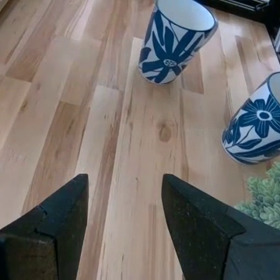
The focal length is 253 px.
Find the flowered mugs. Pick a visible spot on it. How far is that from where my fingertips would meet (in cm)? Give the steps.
Where the fingertips would meet: pixel (129, 186), depth ≈ 11.0 cm
Flowered mugs: pixel (174, 39), depth ≈ 32.8 cm
Ahead = object depth - fingertip depth = 32.8 - 11.0 = 21.8 cm
Right of the fingertips ≈ 8.0 cm
Down from the fingertips ≈ -15.2 cm
Straight-line distance = √(ahead² + right² + down²) = √(21.8² + 8.0² + (-15.2)²) = 27.8 cm
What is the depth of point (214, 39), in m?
0.519
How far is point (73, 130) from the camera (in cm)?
32.4
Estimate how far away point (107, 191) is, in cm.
29.0
